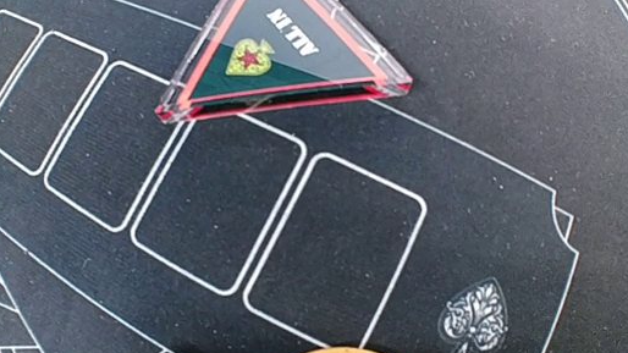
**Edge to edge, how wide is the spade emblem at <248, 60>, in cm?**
To fit around the spade emblem at <248, 60>, the fingers should spread 1.1 centimetres.

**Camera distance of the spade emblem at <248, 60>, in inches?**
The distance from the camera to the spade emblem at <248, 60> is 4.5 inches.

